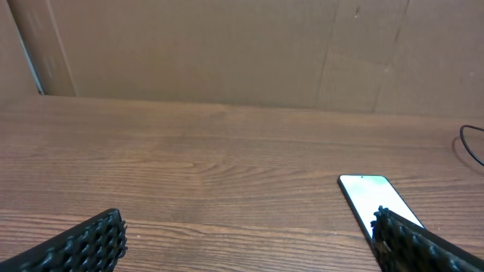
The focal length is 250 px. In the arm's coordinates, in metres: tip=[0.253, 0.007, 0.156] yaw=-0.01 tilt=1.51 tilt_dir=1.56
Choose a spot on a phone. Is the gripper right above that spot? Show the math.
Phone: at (370, 193)
Going straight down, the gripper lands: below the image
Offset right in the image ≈ 0.192 m
Offset up in the image ≈ 0.198 m
Image right, in the arm's axes = (cos(yaw), sin(yaw)) = (cos(-0.01), sin(-0.01)) = (1.000, -0.010)
Image up, in the arm's axes = (-sin(yaw), cos(yaw)) = (0.010, 1.000)
Move = offset right × image right + offset up × image up = 0.192 × (1.000, -0.010) + 0.198 × (0.010, 1.000) = (0.194, 0.196) m
Goal = tip + move = (0.253, 0.007) + (0.194, 0.196) = (0.447, 0.203) m
Distance to move = √(0.194² + 0.196²) = 0.276 m
Lined up (within 0.02 m)? 0.276 ≥ 0.02, so no
